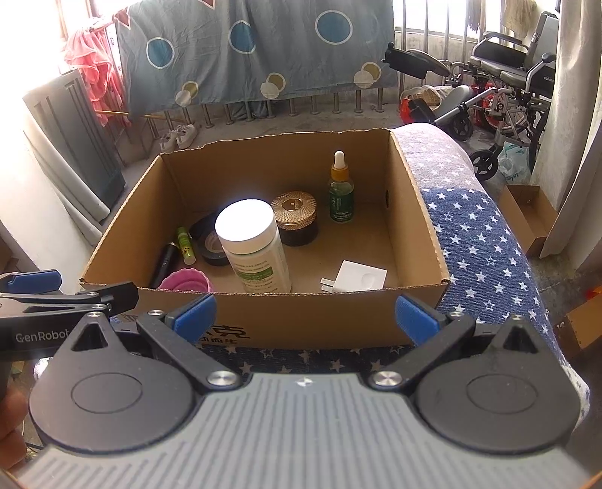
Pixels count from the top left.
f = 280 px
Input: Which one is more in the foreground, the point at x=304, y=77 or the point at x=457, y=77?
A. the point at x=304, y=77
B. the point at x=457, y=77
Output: B
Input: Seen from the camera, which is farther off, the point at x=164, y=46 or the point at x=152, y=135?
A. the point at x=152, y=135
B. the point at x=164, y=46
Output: A
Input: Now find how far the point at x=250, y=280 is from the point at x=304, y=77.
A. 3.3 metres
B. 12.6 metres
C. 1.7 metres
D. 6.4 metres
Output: C
